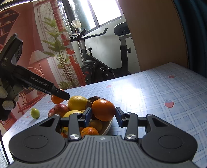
[request] In this picture, how far from the camera is the small green fruit at 35,113? Answer in inches.
[reply] The small green fruit at 35,113 sits about 13.1 in away.
[request] If I'm looking through this camera, how far away is the spot at pixel 112,88? Answer in inches.
[reply] The depth is 15.2 in.
[request] Depth estimate for the spot at pixel 74,100, please. Answer in inches.
[reply] It's 10.2 in away.
[request] which one closer to camera, the spot at pixel 123,51 or the spot at pixel 42,124?
[reply] Going with the spot at pixel 42,124.
[request] Give me the direct distance from the small green fruit at 35,113 to the spot at pixel 123,51. Answer in inches.
[reply] ~35.2 in
[request] What's the range from the camera to the spot at pixel 107,79? Answer in inches.
[reply] 49.5 in.
